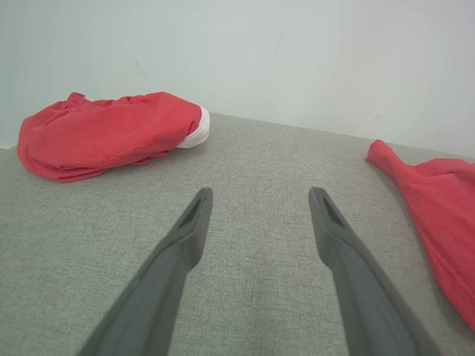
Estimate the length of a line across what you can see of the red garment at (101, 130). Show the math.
True size ≈ 19.3 cm
Edge pixels: (17, 151), (200, 106)
Apparent size = √((200 - 17)² + (151 - 106)²) = 188 px
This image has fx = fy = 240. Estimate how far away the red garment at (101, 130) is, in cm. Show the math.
Distance = focal length × true size / apparent size = 240 × 19.3 / 188 = 24.6 cm
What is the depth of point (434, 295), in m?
0.19
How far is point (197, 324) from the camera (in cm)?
15.2
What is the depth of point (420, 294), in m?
0.18
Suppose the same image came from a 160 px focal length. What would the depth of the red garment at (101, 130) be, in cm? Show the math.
Distance = focal length × true size / apparent size = 160 × 19.3 / 188 = 16.4 cm
